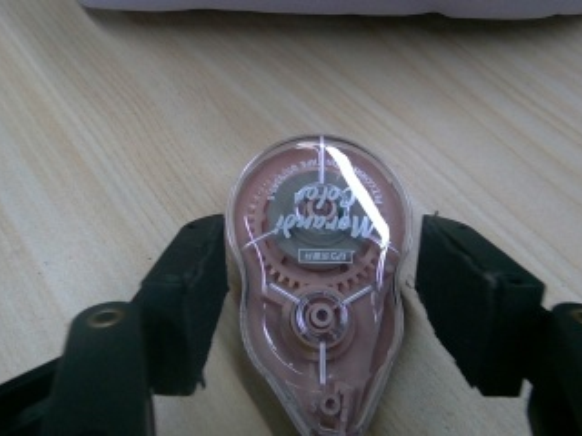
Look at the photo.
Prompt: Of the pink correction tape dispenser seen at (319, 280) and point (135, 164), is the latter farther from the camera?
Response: Yes

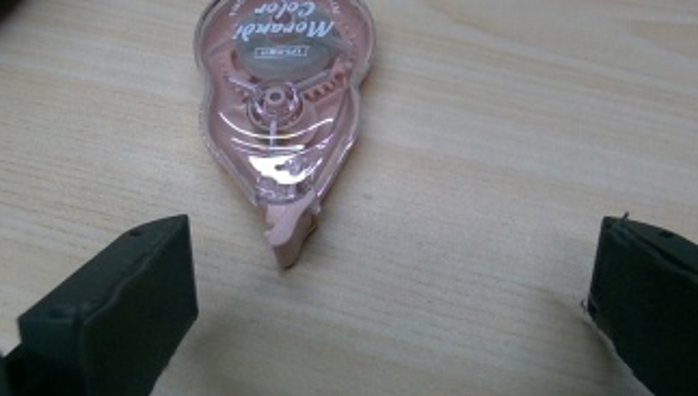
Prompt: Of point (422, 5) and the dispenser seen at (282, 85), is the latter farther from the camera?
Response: No

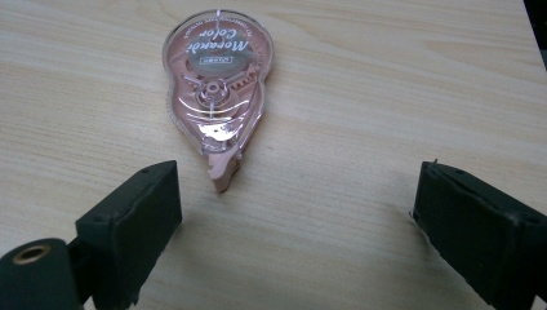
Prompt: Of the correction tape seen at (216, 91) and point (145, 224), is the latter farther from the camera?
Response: No

